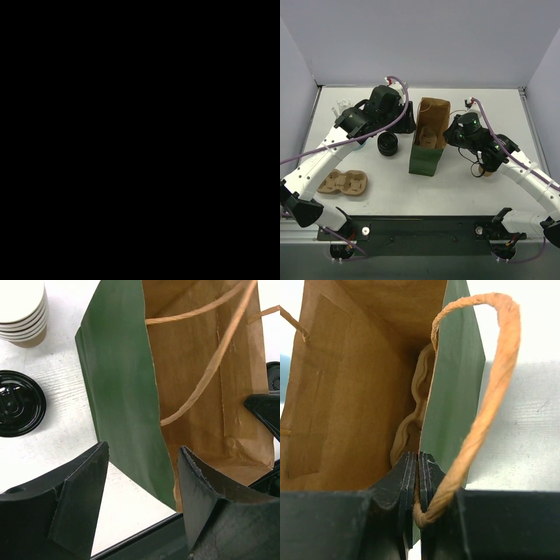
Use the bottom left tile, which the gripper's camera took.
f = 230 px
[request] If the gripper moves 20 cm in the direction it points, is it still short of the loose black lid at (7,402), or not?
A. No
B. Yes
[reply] A
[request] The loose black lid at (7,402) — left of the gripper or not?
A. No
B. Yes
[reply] B
